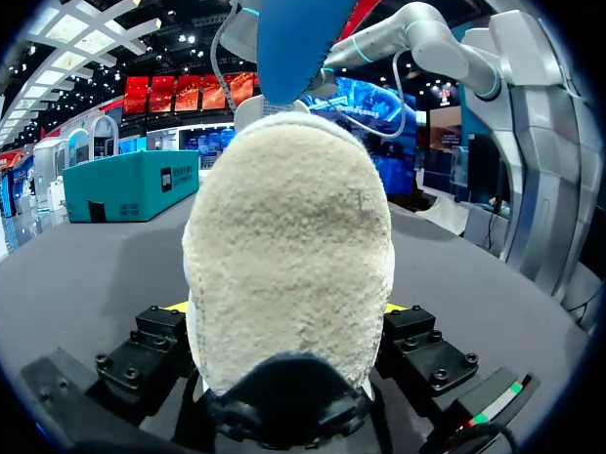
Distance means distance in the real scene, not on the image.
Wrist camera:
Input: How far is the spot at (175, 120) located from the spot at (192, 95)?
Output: 0.794 metres
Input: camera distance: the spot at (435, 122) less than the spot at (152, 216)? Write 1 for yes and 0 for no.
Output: 0
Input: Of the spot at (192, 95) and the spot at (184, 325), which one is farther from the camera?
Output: the spot at (192, 95)
